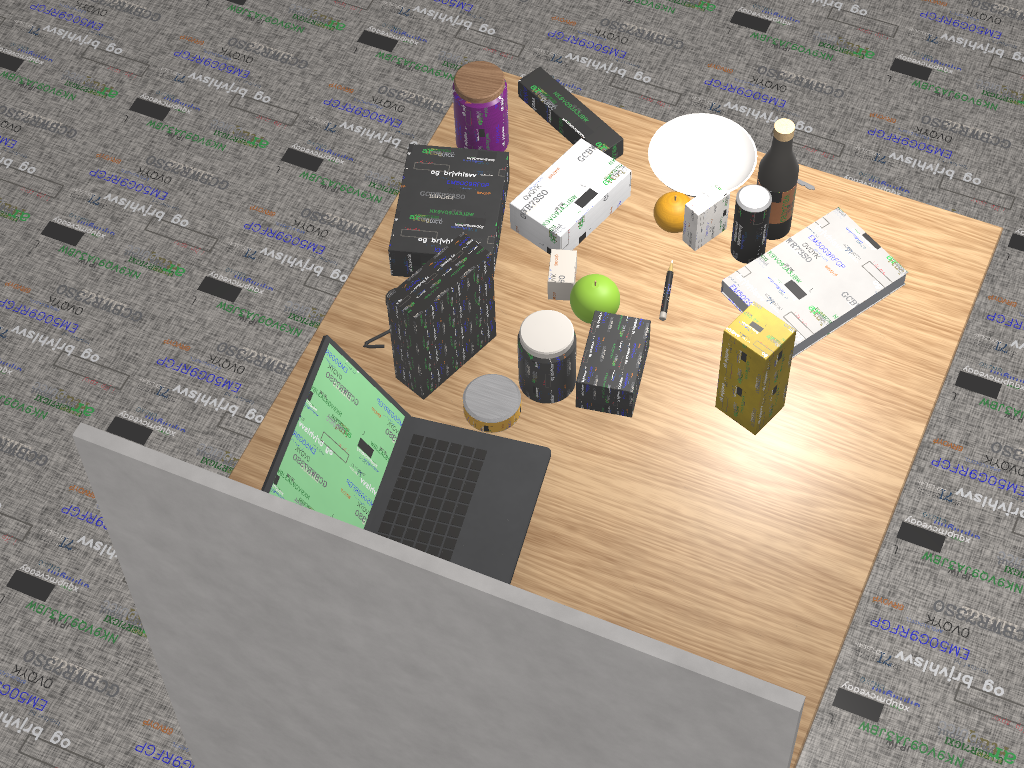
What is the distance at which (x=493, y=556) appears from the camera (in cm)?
286.2

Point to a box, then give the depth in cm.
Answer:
(706, 216), 311.4 cm

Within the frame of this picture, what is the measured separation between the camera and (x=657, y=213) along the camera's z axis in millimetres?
3156

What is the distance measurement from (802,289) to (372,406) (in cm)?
67.5

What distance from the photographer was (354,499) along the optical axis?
9.432ft

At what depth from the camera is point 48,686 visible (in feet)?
11.926

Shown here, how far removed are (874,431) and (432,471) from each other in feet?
2.106

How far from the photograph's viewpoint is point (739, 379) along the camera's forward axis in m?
2.903

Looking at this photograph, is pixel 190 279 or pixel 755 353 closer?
pixel 755 353

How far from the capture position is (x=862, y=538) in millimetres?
2879

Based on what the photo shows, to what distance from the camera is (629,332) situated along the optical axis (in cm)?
300.2

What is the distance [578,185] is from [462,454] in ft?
1.603

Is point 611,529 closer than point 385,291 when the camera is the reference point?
Yes

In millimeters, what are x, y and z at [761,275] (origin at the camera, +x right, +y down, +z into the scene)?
(376, -164, 3100)

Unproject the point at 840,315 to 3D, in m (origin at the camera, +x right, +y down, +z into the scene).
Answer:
(0.488, -0.102, 3.056)

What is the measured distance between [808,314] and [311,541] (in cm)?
97.8

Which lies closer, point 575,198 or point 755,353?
point 755,353

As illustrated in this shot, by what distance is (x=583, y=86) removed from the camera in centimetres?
439.6
